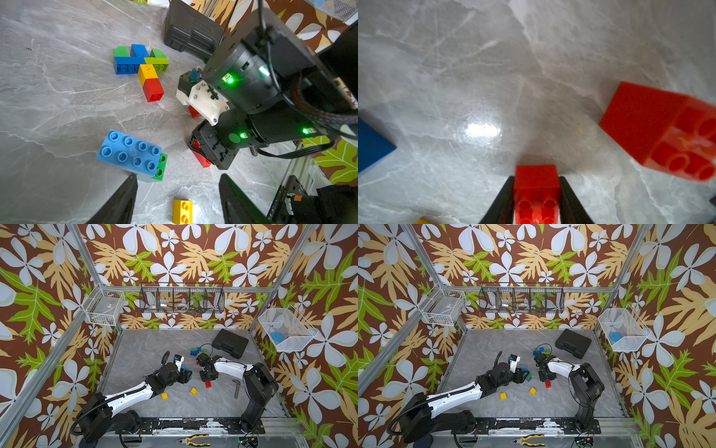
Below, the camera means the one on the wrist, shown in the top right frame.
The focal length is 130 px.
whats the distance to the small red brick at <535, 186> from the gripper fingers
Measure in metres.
0.015 metres
